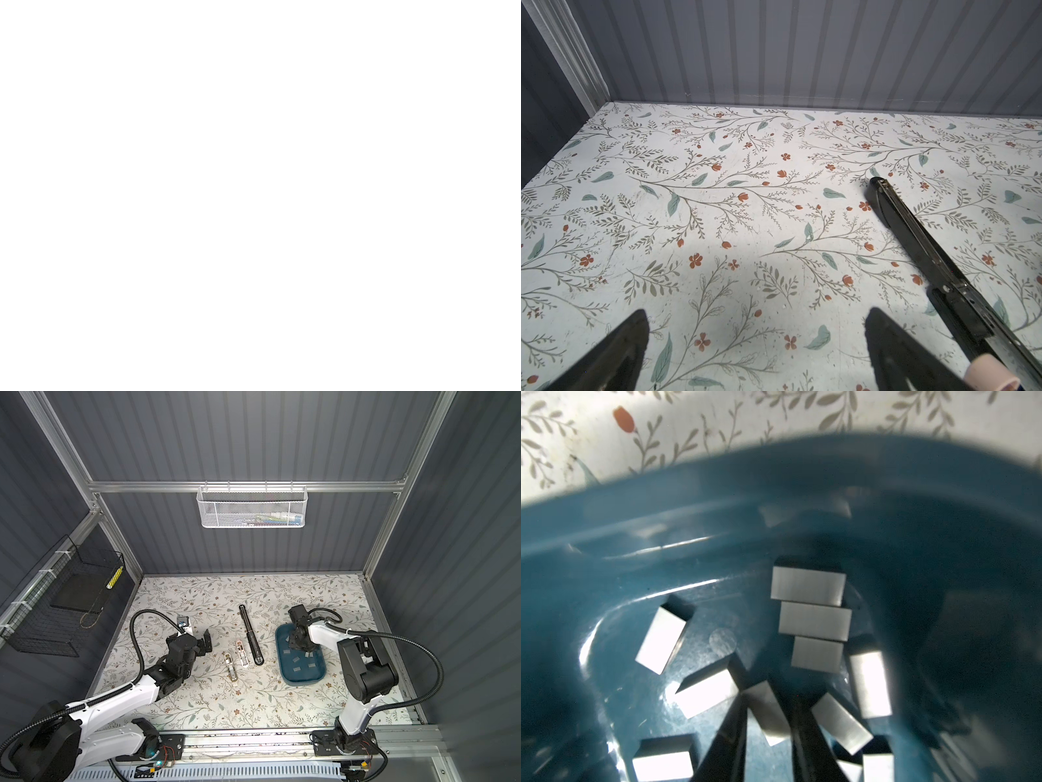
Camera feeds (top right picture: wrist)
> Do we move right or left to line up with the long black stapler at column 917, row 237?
right
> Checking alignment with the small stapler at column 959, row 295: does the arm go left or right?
I'm going with right.
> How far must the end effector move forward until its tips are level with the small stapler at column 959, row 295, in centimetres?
Approximately 8.2 cm.
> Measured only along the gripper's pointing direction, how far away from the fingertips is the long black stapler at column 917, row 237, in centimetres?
Looks like 13.7 cm.
